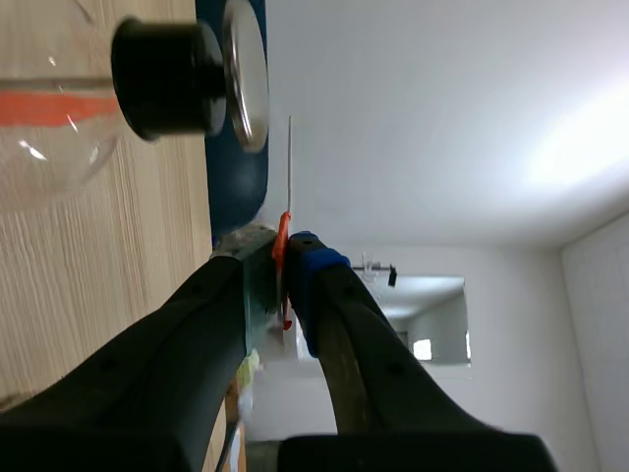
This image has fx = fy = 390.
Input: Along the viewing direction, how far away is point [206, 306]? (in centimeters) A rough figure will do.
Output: It's roughly 8 centimeters from the lens.
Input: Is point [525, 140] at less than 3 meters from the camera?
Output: yes
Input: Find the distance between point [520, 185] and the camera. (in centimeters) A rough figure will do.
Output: Around 187 centimeters.
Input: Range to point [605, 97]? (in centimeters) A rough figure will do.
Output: It's about 131 centimeters away.
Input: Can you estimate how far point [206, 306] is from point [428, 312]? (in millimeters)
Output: It comes to 3091 millimeters.
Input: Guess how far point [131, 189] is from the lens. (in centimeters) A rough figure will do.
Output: Estimated at 34 centimeters.
